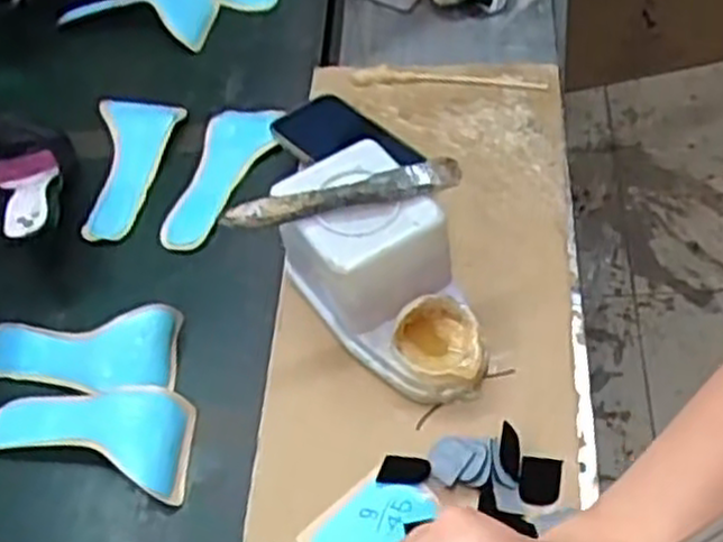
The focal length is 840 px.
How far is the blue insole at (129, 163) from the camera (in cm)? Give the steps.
Opposite edges: (137, 102), (118, 242)
True span parallel to the image plane ≈ 14.3 cm
Apparent span = √((137 - 118)² + (242 - 102)²) = 141 px
Distance = focal length × true span / apparent span = 840 × 14.3 / 141 = 85.2 cm
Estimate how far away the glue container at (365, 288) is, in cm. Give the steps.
Opposite edges: (358, 141), (433, 404)
True span parallel to the image plane ≈ 21.6 cm
Apparent span = √((433 - 358)² + (404 - 141)²) = 273 px
Distance = focal length × true span / apparent span = 840 × 21.6 / 273 = 66.5 cm
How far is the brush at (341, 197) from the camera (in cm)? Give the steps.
Opposite edges: (223, 223), (460, 170)
True span parallel to the image plane ≈ 18.3 cm
Apparent span = √((460 - 223)² + (223 - 170)²) = 243 px
Distance = focal length × true span / apparent span = 840 × 18.3 / 243 = 63.3 cm
